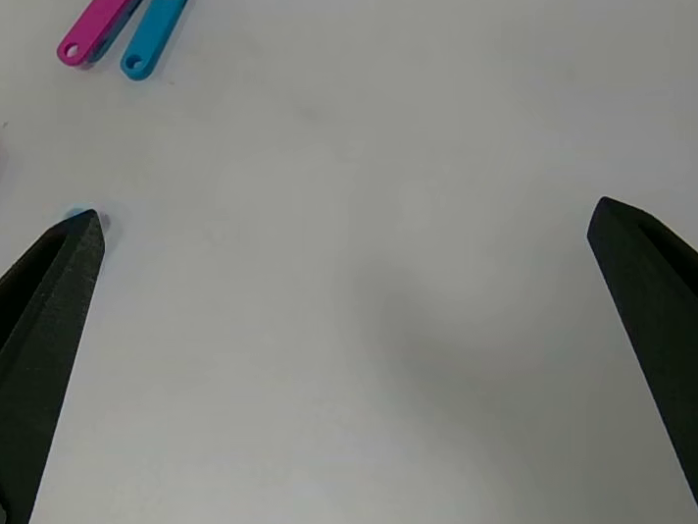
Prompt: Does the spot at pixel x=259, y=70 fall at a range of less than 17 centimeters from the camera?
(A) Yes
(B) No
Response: (B)

